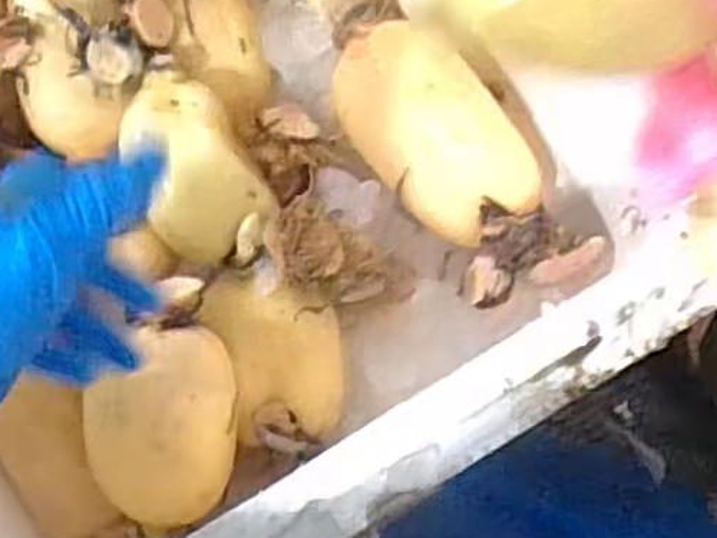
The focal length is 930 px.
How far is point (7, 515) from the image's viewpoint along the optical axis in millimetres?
520

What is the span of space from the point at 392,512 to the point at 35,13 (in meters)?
0.368

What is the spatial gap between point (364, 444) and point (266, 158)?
273 millimetres

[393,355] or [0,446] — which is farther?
[393,355]

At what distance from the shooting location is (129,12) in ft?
1.756

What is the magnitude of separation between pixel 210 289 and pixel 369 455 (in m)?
0.213

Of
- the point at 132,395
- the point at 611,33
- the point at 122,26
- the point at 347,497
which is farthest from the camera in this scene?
the point at 122,26

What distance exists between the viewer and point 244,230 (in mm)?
528

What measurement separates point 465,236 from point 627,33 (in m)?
0.345

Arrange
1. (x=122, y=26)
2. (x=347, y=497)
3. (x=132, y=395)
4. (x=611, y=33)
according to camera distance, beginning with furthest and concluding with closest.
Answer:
(x=122, y=26) → (x=132, y=395) → (x=347, y=497) → (x=611, y=33)

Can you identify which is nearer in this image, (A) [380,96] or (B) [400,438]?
(B) [400,438]

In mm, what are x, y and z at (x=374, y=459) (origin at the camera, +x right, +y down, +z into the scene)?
(6, 67, 327)

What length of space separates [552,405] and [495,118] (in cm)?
23.5

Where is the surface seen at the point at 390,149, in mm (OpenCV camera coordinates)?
(19, -70, 547)

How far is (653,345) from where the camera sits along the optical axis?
323 mm

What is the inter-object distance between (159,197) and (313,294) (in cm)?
10.2

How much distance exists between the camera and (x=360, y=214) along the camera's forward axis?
551 mm

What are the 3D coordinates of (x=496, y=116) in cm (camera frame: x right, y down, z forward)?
(7.8, -8.6, 52.3)

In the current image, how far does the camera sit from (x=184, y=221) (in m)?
0.524

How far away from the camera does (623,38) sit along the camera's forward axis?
0.208m

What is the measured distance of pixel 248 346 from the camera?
0.523 metres

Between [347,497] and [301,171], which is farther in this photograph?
[301,171]

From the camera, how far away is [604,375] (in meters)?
0.327
